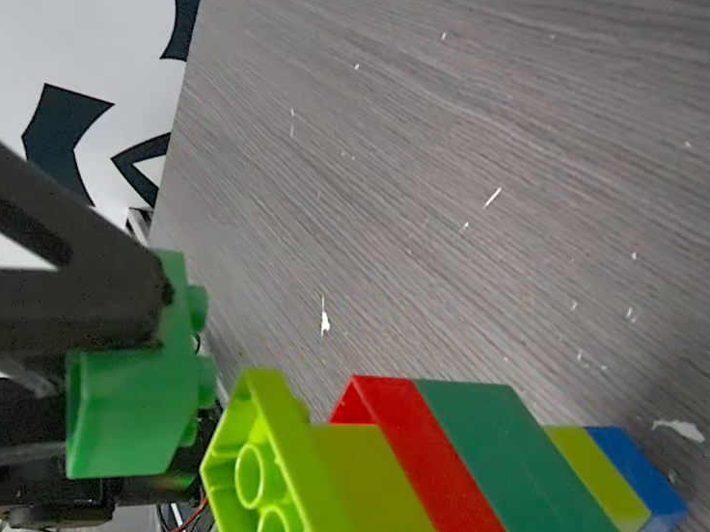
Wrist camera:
Operator: In this picture, how far from the camera is point (238, 75) (centimetres)?
Robot: around 50.1cm
Operator: What distance separates point (421, 319) from the camera (centimetres)?
Robot: around 29.3cm
Operator: How much farther away does point (119, 202) sit than point (89, 328) (centimetres)?
Robot: around 59.2cm
Operator: Is point (164, 274) at a shallower depth than point (370, 110)? Write 1 for yes and 0 for no.
Robot: 1
Operator: Camera-to-point (306, 290) range (centimetres)?
Robot: around 38.1cm
